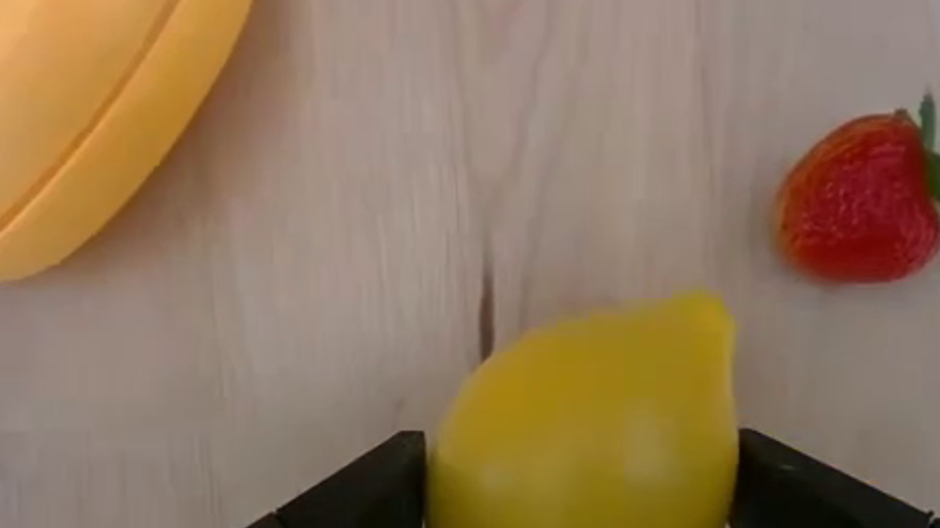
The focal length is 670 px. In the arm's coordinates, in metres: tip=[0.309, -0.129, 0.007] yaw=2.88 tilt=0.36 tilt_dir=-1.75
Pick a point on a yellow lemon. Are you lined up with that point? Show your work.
Yellow lemon: pixel (586, 495)
Where the gripper would land: (558, 463)
Gap right in the image: about 0.002 m
Gap up in the image: about 0.000 m
Image right, in the arm's axes = (cos(yaw), sin(yaw)) = (cos(2.88), sin(2.88)) = (-0.966, 0.259)
Image up, in the arm's axes = (-sin(yaw), cos(yaw)) = (-0.259, -0.966)
Move = gap right * image right + gap up * image up = 0.002 * (-0.966, 0.259) + 0.000 * (-0.259, -0.966) = (-0.002, 0.001) m
New position = tip + move = (0.309, -0.129) + (-0.002, 0.001) = (0.307, -0.128) m
Distance to move = sqrt((-0.002)^2 + 0.001^2) = 0.002 m
Lined up (within 0.02 m)? 0.002 < 0.02, so yes
